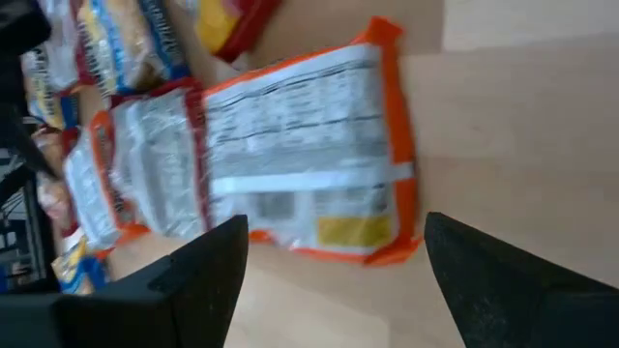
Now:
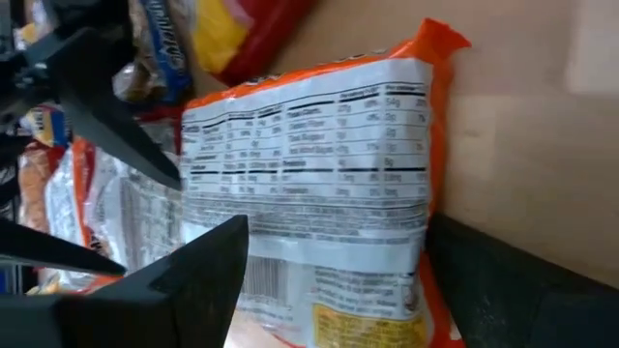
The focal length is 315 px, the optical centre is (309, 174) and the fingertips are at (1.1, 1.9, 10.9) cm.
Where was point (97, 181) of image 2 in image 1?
[119, 151]
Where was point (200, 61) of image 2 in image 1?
[202, 44]
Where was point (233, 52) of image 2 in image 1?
[227, 35]
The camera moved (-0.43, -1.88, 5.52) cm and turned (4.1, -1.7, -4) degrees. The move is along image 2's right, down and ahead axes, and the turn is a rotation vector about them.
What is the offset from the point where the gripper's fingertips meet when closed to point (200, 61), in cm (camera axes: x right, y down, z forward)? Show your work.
Same point in image 1: (202, 44)
Lens distortion: small
Without the rotation = (202, 44) rotated by (-4.1, 1.7, 4) degrees = (223, 64)
Disparity in x = 223 − 200 = 23 px
Pixels from centre = 223 − 309 = -86 px
Depth = (focal length × move right − pixels from centre × move ahead) / disparity = (315 × (-0.43) − (-86) × 5.52) / 23 = (-135.45 − (-474.72)) / 23 = 339.27 / 23 = 14.8 cm
Right of the camera = (x − centre x) × depth / focal length = (200 − 309) × 14.8 / 315 = -5.1 cm
Down from the camera = (y − centre y) × depth / focal length = (61 − 174) × 14.8 / 315 = -5.3 cm
Offset = (right, down, depth) − fingertips = (-5.1, -5.3, 14.8) − (1.1, 1.9, 10.9) = (-6.2, -7.2, 3.9) cm
Between the fingers? no
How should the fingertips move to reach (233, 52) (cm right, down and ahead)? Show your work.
Same point in image 1: (227, 35)
Lens distortion: small
Without the rotation = (227, 35) rotated by (-4.1, 1.7, 4) degrees = (248, 57)
Disparity in x = 248 − 233 = 15 px
Pixels from centre = 248 − 309 = -61 px
Depth = (focal length × move right − pixels from centre × move ahead) / disparity = (315 × (-0.43) − (-61) × 5.52) / 15 = (-135.45 − (-336.72)) / 15 = 201.27 / 15 = 13.4 cm
Right of the camera = (x − centre x) × depth / focal length = (233 − 309) × 13.4 / 315 = -3.2 cm
Down from the camera = (y − centre y) × depth / focal length = (52 − 174) × 13.4 / 315 = -5.2 cm
Offset = (right, down, depth) − fingertips = (-3.2, -5.2, 13.4) − (1.1, 1.9, 10.9) = (-4.3, -7.1, 2.5) cm
Between the fingers? no
